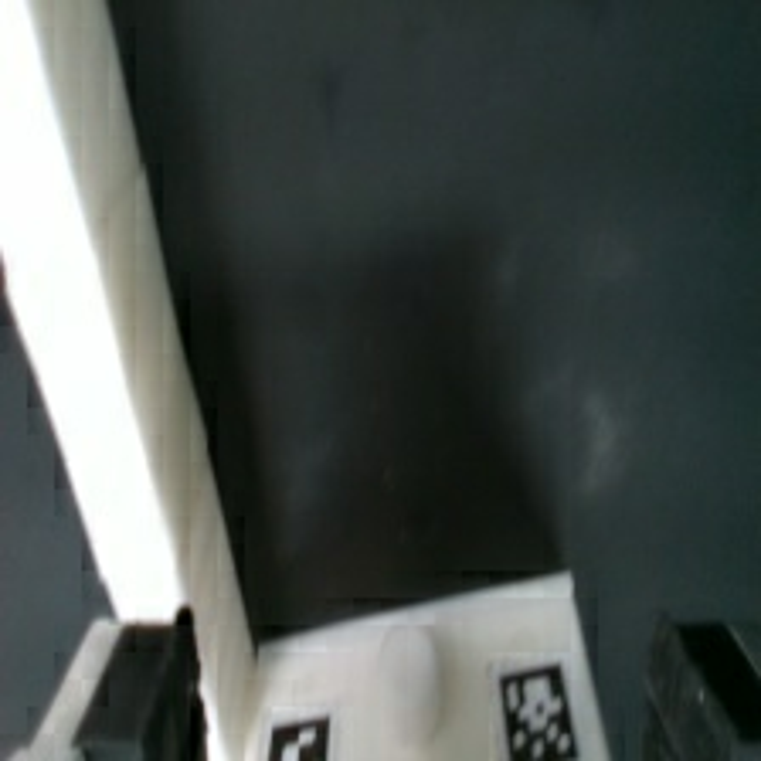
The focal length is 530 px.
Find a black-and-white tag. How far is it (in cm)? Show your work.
Location: (535, 708)
Opposite edges: (506, 721), (569, 711)
Apparent size = √((569 − 506)² + (721 − 711)²) = 64 px
Physical size ≈ 1.9 cm
Depth = focal length × physical size / apparent size = 530 × 1.9 / 64 = 15.7 cm
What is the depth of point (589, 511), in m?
0.18
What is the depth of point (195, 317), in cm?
15.5
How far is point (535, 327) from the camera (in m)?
0.16
